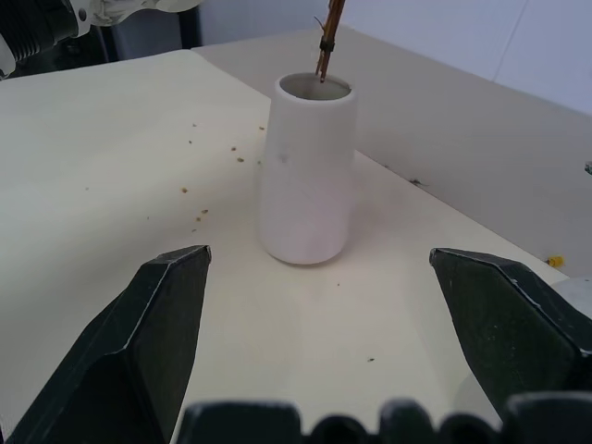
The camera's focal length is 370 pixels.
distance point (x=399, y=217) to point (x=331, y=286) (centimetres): 11.9
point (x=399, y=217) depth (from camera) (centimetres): 37.0
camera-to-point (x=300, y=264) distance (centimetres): 31.1
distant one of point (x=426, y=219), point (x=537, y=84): point (x=537, y=84)
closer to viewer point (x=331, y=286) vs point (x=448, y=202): point (x=331, y=286)
